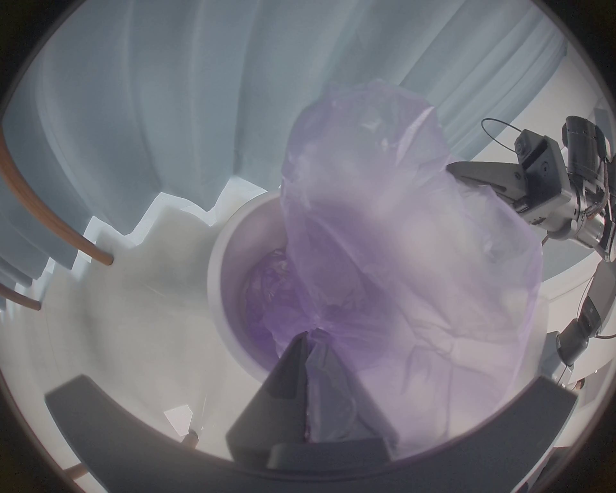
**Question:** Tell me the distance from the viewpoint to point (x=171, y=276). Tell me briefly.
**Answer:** 30 centimeters, roughly.

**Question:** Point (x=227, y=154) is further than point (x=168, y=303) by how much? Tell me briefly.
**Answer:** 5 centimeters.

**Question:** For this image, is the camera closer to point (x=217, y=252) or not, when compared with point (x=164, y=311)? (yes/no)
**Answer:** Yes.

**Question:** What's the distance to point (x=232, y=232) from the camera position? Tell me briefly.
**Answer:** 14 centimeters from the camera.

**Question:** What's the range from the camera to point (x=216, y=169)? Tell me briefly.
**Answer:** It's about 30 centimeters away.

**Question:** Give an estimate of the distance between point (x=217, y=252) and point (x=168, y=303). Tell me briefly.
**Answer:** About 28 centimeters apart.

